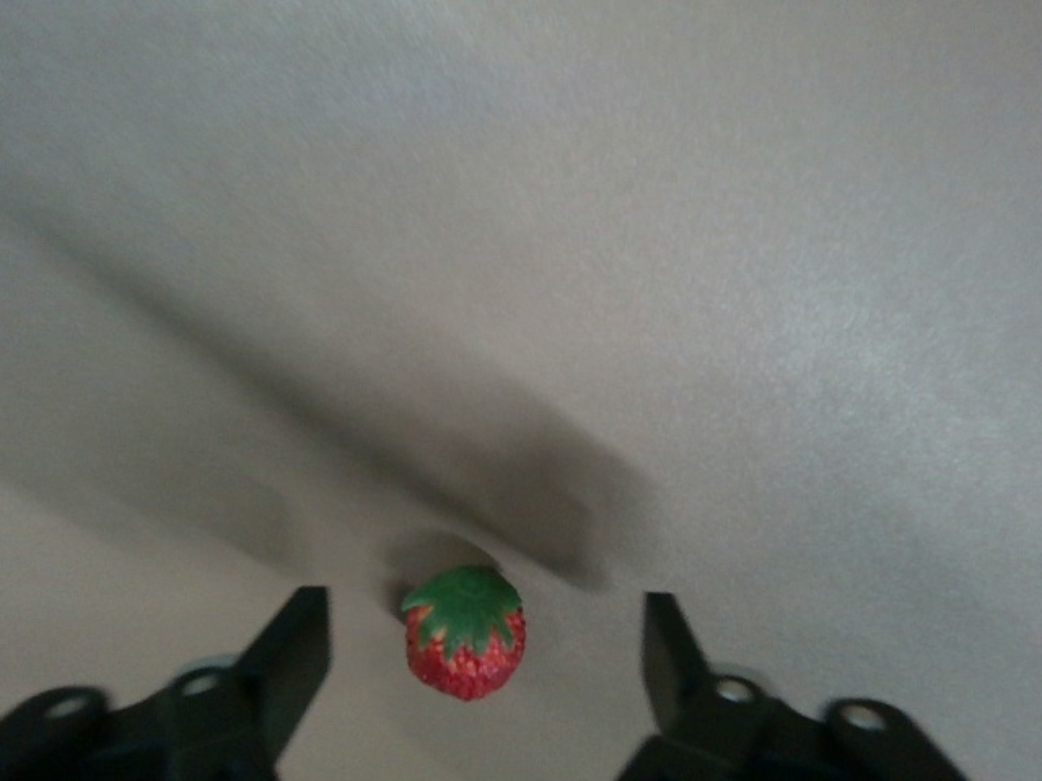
What's the grasp width for the red strawberry?
a) 30 mm
b) 59 mm
=> a
Tell me the distance from the camera to the red strawberry.
a) 306 mm
b) 38 mm
c) 153 mm
d) 77 mm
=> c
